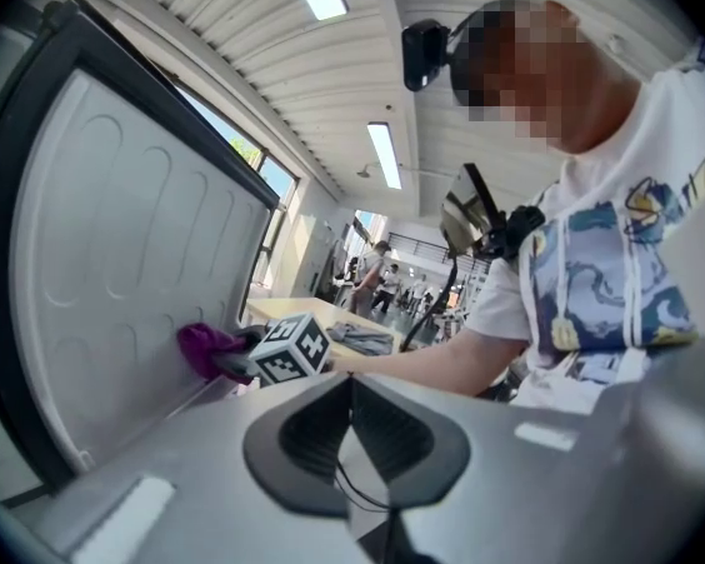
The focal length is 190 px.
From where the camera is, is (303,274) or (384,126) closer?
(384,126)

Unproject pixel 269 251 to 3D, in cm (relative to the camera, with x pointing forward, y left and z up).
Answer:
(322.5, 149.9, 55.0)

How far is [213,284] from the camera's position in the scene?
0.867 ft

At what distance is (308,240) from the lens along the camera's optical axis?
9.843ft

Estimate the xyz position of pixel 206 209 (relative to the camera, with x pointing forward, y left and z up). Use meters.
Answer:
(0.201, 0.190, 0.097)

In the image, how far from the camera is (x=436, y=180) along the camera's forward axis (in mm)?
2402

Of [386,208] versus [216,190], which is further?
[386,208]

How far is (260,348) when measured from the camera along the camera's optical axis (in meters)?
0.21

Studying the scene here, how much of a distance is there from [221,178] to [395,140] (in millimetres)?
2353

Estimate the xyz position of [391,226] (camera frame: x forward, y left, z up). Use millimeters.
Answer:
(3830, -820, 1144)

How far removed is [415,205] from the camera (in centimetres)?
308.2

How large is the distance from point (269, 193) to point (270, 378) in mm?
306

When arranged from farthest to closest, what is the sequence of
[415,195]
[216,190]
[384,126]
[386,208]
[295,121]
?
[386,208] > [415,195] > [295,121] > [384,126] > [216,190]

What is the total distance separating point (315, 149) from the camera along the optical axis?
2.53 metres

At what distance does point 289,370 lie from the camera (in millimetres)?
206

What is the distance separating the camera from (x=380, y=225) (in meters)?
3.88

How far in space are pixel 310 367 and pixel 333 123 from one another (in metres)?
2.60

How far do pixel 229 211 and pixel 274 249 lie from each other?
3.28 meters

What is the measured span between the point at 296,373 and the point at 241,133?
295.0cm

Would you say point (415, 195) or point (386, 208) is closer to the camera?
point (415, 195)

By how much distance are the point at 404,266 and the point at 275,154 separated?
3018 millimetres

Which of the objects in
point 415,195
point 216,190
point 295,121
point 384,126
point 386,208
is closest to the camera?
point 216,190

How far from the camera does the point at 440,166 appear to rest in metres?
2.08
